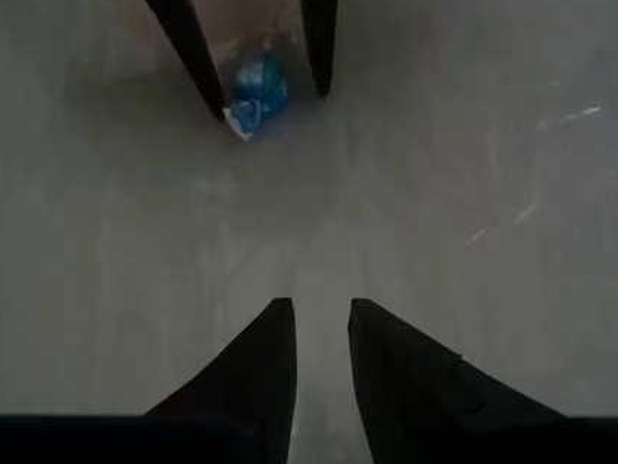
In three-dimensional space, how far apart are the spot at pixel (x=106, y=273) and the spot at pixel (x=549, y=276)? Use a full sentence.
The direct distance between the spot at pixel (x=106, y=273) and the spot at pixel (x=549, y=276) works out to 136 millimeters.
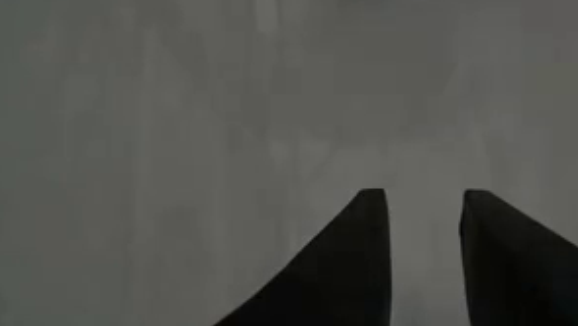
In three-dimensional space, how far apart are the spot at pixel (x=130, y=126) and the spot at pixel (x=455, y=32)? Use a full sentence.
The direct distance between the spot at pixel (x=130, y=126) and the spot at pixel (x=455, y=32) works out to 87 millimeters.
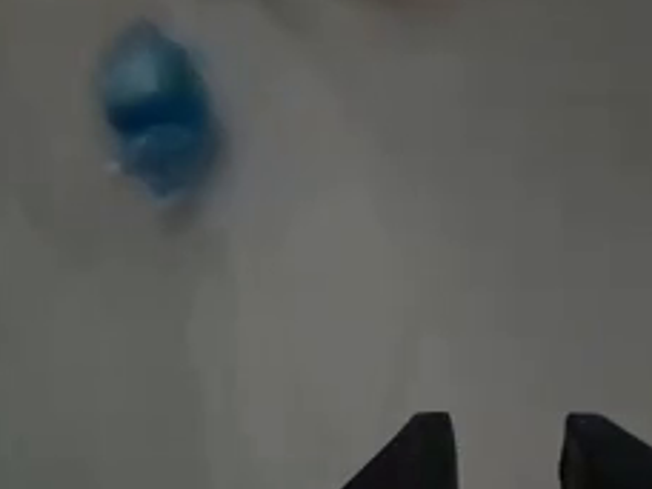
In three-dimensional space, how far apart are the spot at pixel (x=553, y=147) and the spot at pixel (x=281, y=336)? Use a full sentence.
The direct distance between the spot at pixel (x=553, y=147) and the spot at pixel (x=281, y=336) works out to 59 millimeters.
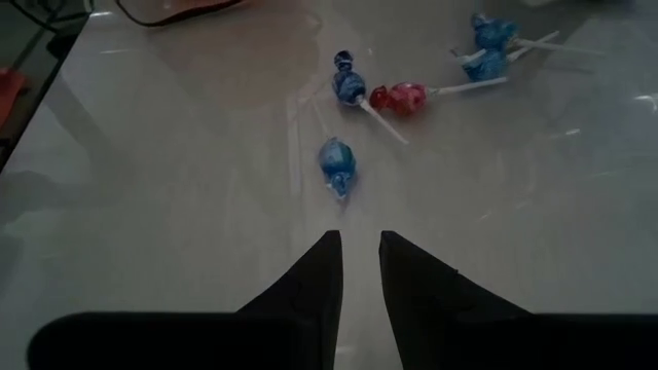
In three-dimensional space, how far apart are the spot at pixel (x=626, y=146) and the spot at pixel (x=492, y=208)? Use a full sentence.
The direct distance between the spot at pixel (x=626, y=146) and the spot at pixel (x=492, y=208) works out to 80 millimeters.
